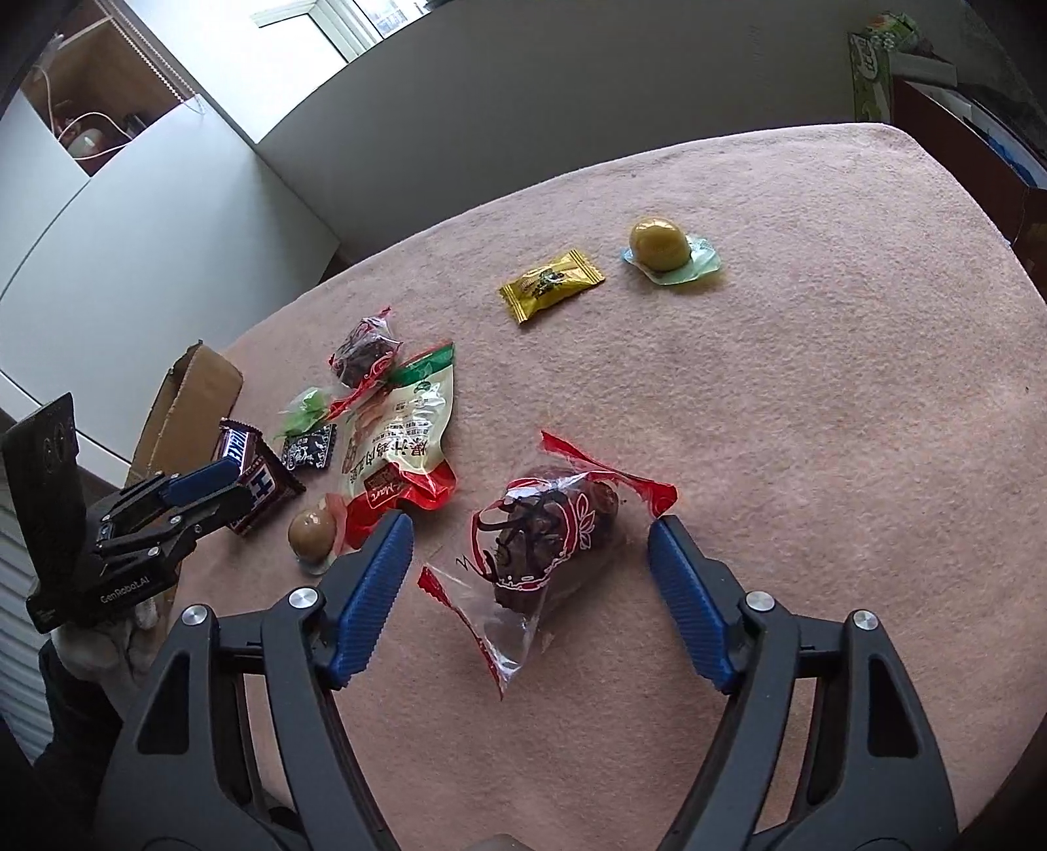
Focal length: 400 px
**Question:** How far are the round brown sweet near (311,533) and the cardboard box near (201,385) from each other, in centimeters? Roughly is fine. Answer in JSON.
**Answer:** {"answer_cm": 26}

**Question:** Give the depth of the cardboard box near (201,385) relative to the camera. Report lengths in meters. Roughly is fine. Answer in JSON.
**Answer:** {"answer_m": 0.30}

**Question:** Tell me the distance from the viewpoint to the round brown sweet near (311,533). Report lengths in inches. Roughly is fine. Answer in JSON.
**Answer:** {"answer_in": 7}

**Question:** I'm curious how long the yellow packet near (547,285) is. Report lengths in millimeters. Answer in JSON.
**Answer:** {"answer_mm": 47}

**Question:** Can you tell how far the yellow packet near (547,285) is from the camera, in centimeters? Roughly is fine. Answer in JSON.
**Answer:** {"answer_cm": 19}

